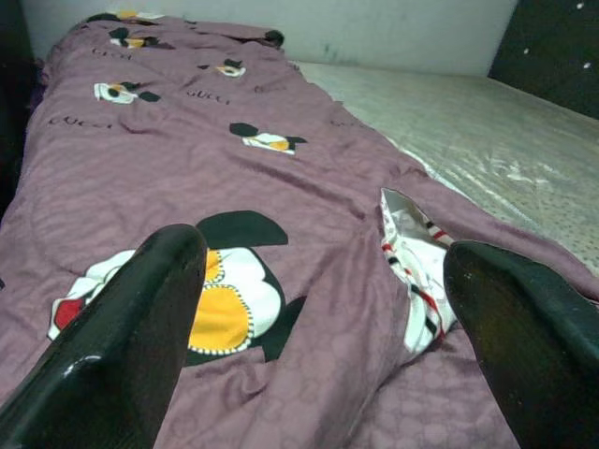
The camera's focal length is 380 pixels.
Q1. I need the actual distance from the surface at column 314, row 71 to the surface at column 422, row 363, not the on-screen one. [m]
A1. 1.218 meters

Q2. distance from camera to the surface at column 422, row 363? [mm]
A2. 331 millimeters

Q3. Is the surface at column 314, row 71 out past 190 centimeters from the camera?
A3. No

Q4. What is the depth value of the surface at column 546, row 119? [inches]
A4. 52.5 inches

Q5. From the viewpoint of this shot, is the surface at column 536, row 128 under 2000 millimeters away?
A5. Yes

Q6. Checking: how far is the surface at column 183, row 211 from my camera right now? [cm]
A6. 47.5 centimeters

